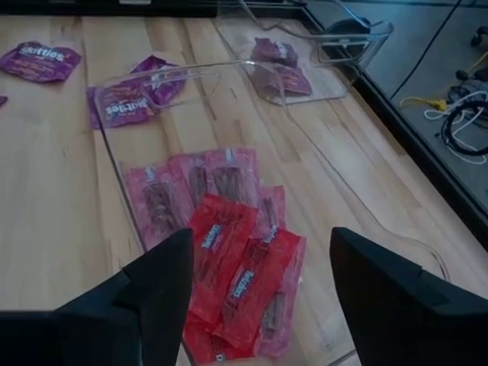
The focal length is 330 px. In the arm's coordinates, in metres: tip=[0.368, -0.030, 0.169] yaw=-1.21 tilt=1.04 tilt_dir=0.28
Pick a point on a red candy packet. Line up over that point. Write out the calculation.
Red candy packet: pixel (222, 223)
Where the gripper would land: (204, 359)
Error right in the image ≈ 0.009 m
Error up in the image ≈ 0.107 m
Image right, in the arm's axes = (cos(yaw), sin(yaw)) = (cos(-1.21), sin(-1.21)) = (0.353, -0.936)
Image up, in the arm's axes = (-sin(yaw), cos(yaw)) = (0.936, 0.353)
Move = error right × image right + error up × image up = 0.009 × (0.353, -0.936) + 0.107 × (0.936, 0.353) = (0.103, 0.029) m
Goal = tip + move = (0.368, -0.030) + (0.103, 0.029) = (0.471, -0.001) m
Distance to move = √(0.103² + 0.029²) = 0.107 m
Lined up to begin with (within 0.02 m)? 0.107 ≥ 0.02, so no
